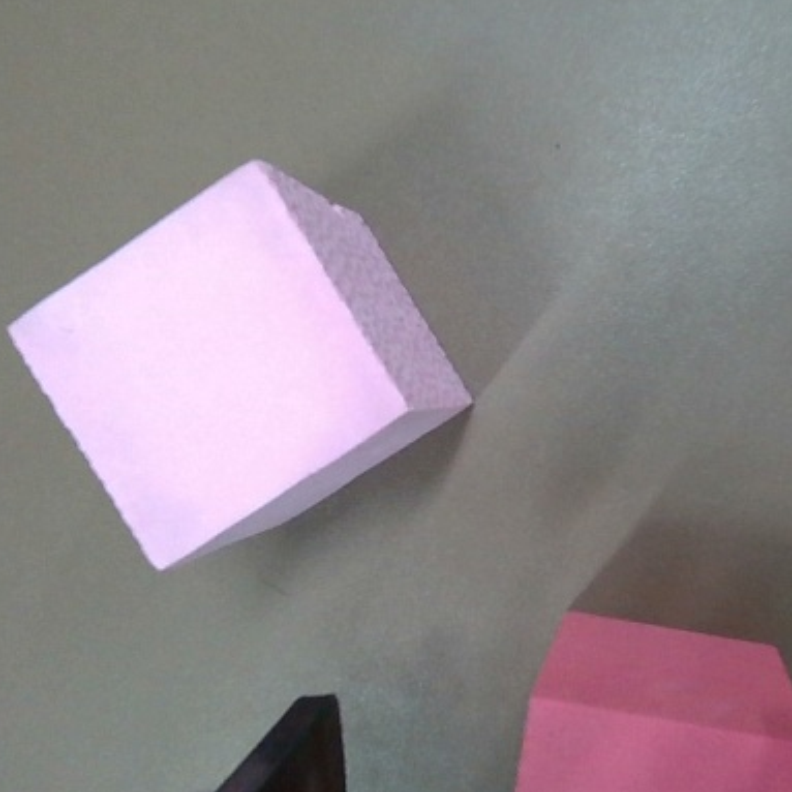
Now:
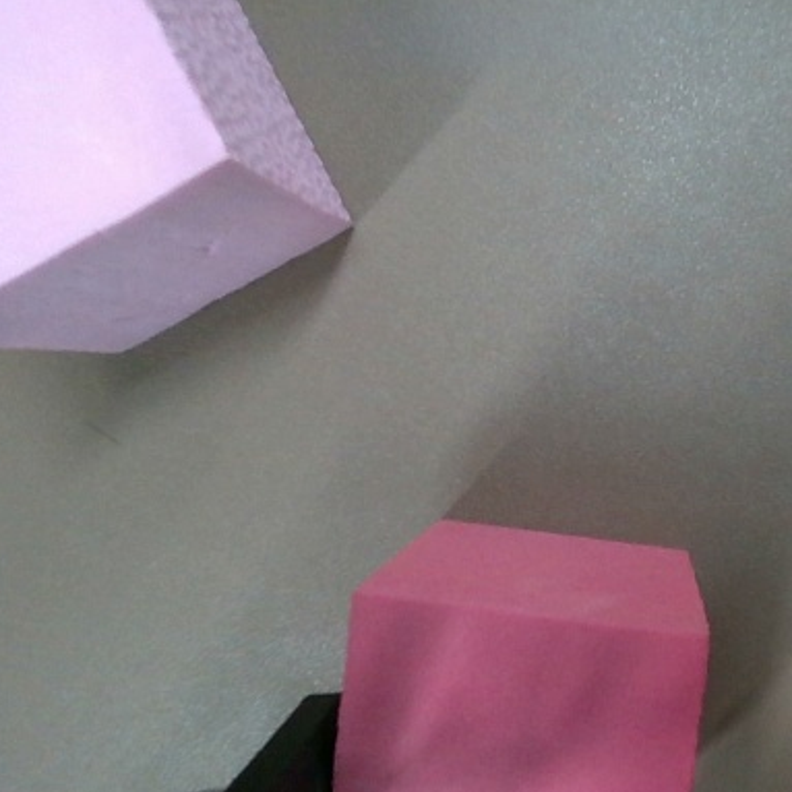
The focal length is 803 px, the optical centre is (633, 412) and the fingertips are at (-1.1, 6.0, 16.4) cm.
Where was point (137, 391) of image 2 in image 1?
[302, 552]
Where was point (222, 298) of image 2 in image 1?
[367, 470]
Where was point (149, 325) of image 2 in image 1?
[313, 502]
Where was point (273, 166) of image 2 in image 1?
[427, 390]
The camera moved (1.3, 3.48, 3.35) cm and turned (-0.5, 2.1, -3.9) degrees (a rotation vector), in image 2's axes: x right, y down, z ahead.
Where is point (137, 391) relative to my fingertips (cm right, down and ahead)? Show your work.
Same point in image 1: (302, 552)
Lens distortion: small
Corrected for the turn = (302, 552) rotated by (0.5, -2.1, 3.9) degrees = (259, 523)
Parallax in y = 523 - 391 = 132 px
Pixels from centre = 523 - 412 = 111 px
Depth = (focal length · move down - pixels from centre · move ahead) / parallax = (803 · 3.48 - 111 · 3.35) / 132 = (2794.44 - 371.85) / 132 = 2422.59 / 132 = 18.4 cm
Right of the camera = (x - centre x) · depth / focal length = (137 - 633) · 18.4 / 803 = -11.4 cm
Down from the camera = (y - centre y) · depth / focal length = (391 - 412) · 18.4 / 803 = -0.5 cm
From the fingertips = (right, down, depth) - fingertips = (-11.4, -0.5, 18.4) - (-1.1, 6.0, 16.4) = (-10.3, -6.5, 2.0) cm
Between the fingers? no
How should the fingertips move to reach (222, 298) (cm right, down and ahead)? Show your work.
Same point in image 1: (367, 470)
Lens distortion: small
Corrected for the turn = (367, 470) rotated by (0.5, -2.1, 3.9) degrees = (331, 444)
Parallax in y = 444 - 298 = 146 px
Pixels from centre = 444 - 412 = 32 px
Depth = (focal length · move down - pixels from centre · move ahead) / parallax = (803 · 3.48 - 32 · 3.35) / 146 = (2794.44 - 107.2) / 146 = 2687.24 / 146 = 18.4 cm
Right of the camera = (x - centre x) · depth / focal length = (222 - 633) · 18.4 / 803 = -9.4 cm
Down from the camera = (y - centre y) · depth / focal length = (298 - 412) · 18.4 / 803 = -2.6 cm
From the fingertips = (right, down, depth) - fingertips = (-9.4, -2.6, 18.4) - (-1.1, 6.0, 16.4) = (-8.3, -8.6, 2.0) cm
Between the fingers? no
